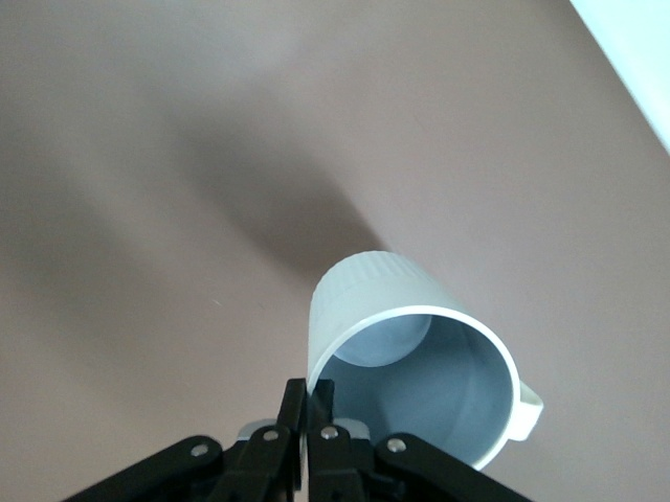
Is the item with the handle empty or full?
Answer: Empty
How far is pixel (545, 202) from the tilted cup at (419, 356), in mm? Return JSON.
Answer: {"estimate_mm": 196}
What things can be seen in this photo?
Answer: A pale mug, black gripper fingers with screws, a plain beige-brown surface and the edge of something pale in the top right corner.
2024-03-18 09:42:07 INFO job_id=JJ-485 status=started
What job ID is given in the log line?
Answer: The job ID is JJ-485.
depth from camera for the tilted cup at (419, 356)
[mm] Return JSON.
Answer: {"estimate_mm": 224}
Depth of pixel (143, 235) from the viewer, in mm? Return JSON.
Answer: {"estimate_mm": 346}
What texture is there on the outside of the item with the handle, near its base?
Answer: It has a band of fine ridges near the base.
